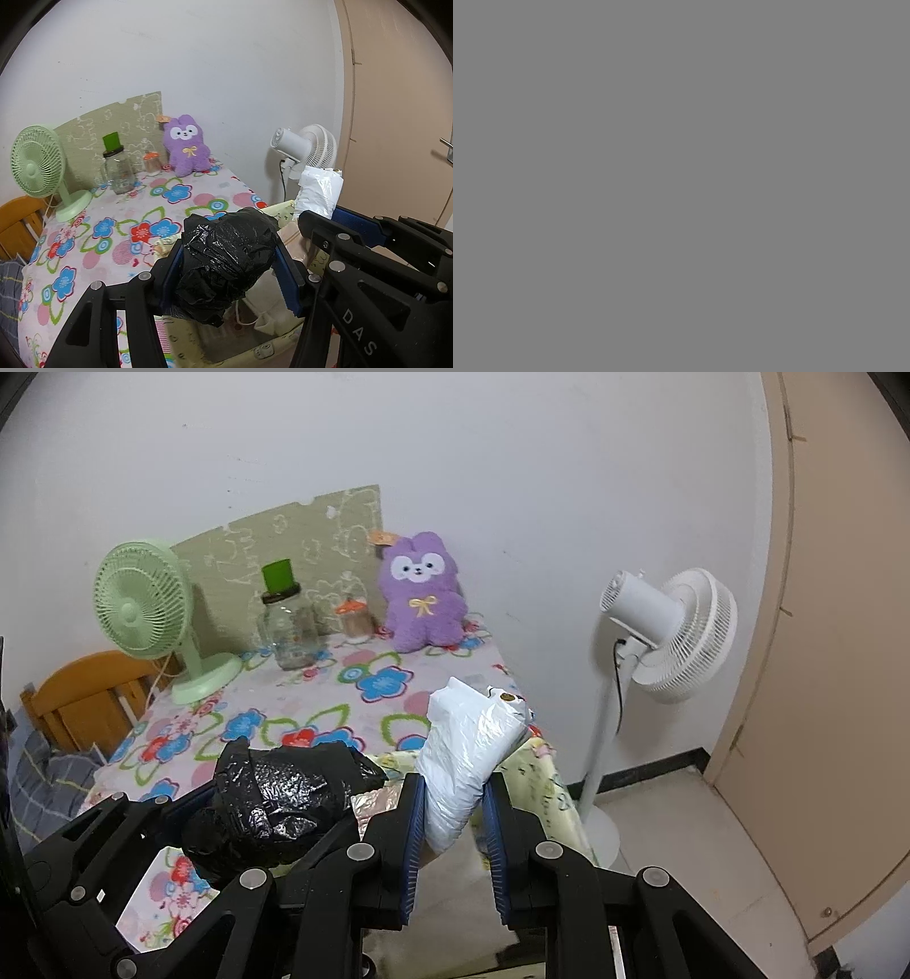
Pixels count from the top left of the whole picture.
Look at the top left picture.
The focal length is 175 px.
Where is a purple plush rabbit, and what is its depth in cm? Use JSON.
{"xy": [187, 147], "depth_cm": 51.7}
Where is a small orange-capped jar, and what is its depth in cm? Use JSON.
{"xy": [152, 162], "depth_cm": 53.2}
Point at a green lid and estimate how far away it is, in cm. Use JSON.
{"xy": [111, 142], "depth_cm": 40.1}
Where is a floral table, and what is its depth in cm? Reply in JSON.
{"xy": [113, 226], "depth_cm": 35.1}
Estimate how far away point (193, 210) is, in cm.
39.2
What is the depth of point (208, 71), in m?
0.520
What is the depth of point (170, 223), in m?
0.356
